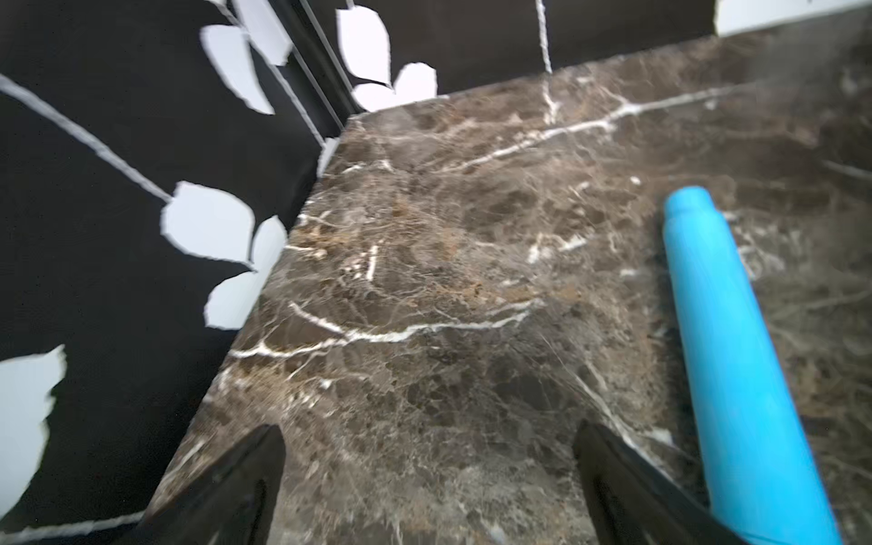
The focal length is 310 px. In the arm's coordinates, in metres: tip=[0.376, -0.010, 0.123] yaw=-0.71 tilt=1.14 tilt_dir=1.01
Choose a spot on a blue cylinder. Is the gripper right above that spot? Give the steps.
Blue cylinder: pixel (727, 354)
Where the gripper would land: (488, 471)
Gap right in the image ≈ 0.120 m
Gap up in the image ≈ 0.036 m
Image right, in the arm's axes = (cos(yaw), sin(yaw)) = (cos(-0.71), sin(-0.71)) = (0.758, -0.652)
Image up, in the arm's axes = (-sin(yaw), cos(yaw)) = (0.652, 0.758)
Move = gap right * image right + gap up * image up = 0.120 * (0.758, -0.652) + 0.036 * (0.652, 0.758) = (0.114, -0.051) m
Target = tip + move = (0.376, -0.010) + (0.114, -0.051) = (0.490, -0.061) m
Length of the move = sqrt(0.114^2 + (-0.051)^2) = 0.125 m
Lined up (within 0.02 m)? 0.125 >= 0.02, so no
